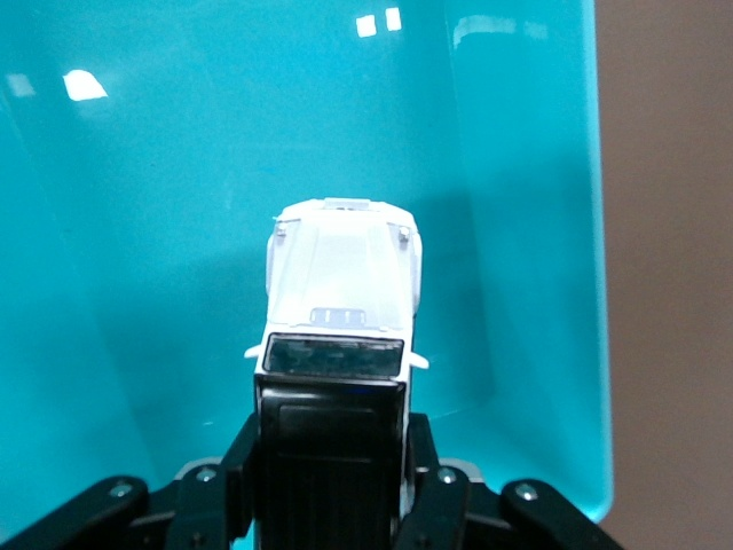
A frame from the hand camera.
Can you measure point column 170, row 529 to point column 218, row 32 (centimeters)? 21.6
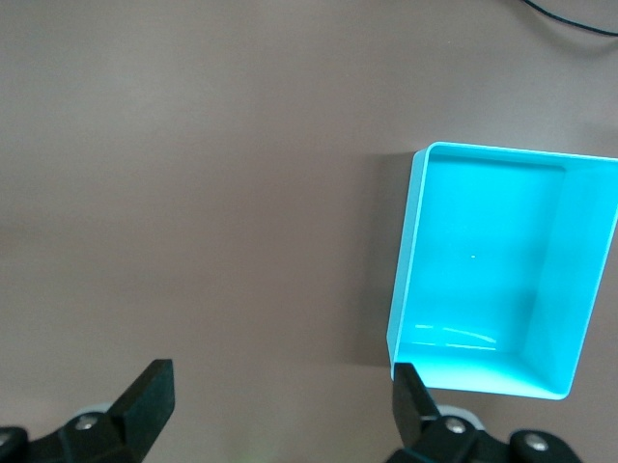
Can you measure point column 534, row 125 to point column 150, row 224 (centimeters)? 57.8
